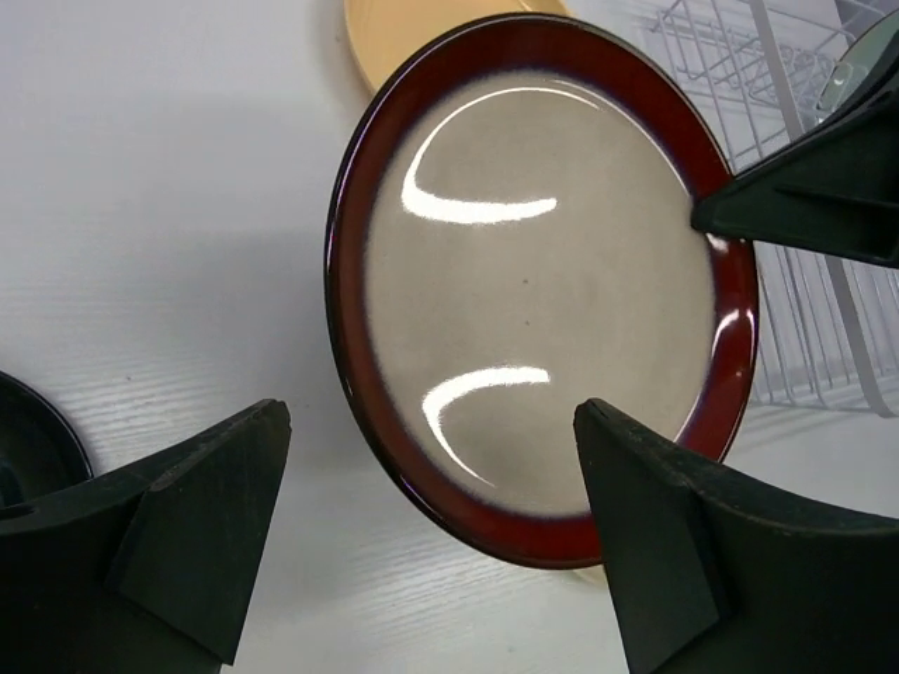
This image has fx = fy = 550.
Prompt: Operator check: the red-rimmed plate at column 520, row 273 left or right of TCP?
A. right
B. left
Response: A

Prompt: How far away along the pointing direction is the red-rimmed plate from the gripper fingertips?
A. 0.07 metres
B. 0.03 metres
Response: A

